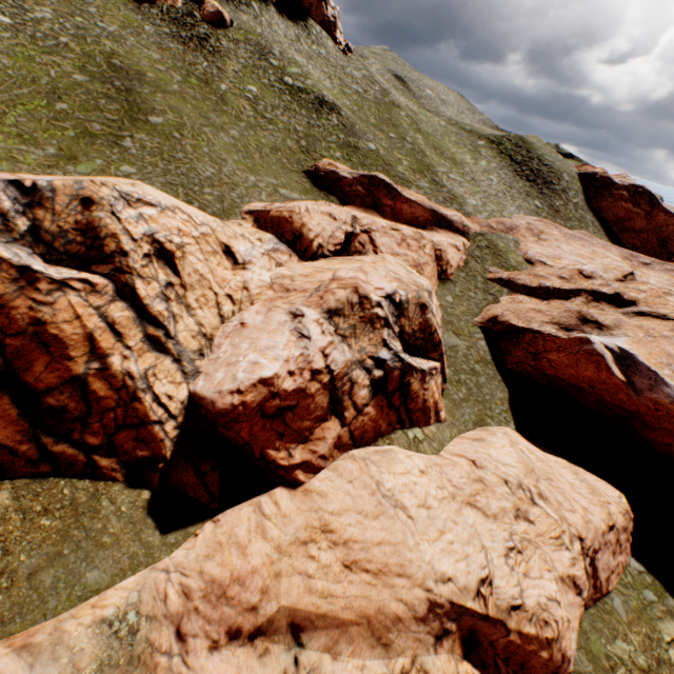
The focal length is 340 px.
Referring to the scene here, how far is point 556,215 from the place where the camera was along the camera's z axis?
4941 centimetres

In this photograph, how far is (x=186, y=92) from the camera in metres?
32.3

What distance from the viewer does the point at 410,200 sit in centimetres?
3284

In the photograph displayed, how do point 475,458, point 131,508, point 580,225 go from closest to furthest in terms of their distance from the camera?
point 131,508
point 475,458
point 580,225

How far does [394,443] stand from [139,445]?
39.2ft

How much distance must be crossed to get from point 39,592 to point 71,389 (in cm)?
667

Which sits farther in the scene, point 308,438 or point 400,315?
point 400,315

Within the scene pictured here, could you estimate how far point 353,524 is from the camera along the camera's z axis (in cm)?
1396

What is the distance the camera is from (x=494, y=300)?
3145 cm

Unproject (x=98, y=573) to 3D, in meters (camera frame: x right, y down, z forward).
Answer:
(-8.43, 8.36, 11.91)

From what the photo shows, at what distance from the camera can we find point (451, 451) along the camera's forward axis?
764 inches

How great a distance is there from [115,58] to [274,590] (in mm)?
43430

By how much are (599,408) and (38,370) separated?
3441cm

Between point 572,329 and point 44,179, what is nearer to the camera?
point 44,179

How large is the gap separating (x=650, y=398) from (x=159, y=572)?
29349 mm

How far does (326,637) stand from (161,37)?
52684mm

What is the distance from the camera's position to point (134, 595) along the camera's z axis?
1145 centimetres

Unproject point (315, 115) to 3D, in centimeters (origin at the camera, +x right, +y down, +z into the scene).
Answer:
(-253, -2596, 3947)

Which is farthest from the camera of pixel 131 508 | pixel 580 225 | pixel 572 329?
pixel 580 225

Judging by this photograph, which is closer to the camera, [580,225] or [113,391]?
[113,391]

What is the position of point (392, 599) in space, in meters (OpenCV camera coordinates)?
(2.14, 10.15, 13.02)

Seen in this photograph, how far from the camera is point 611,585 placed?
60.8ft

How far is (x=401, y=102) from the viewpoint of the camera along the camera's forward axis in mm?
53750
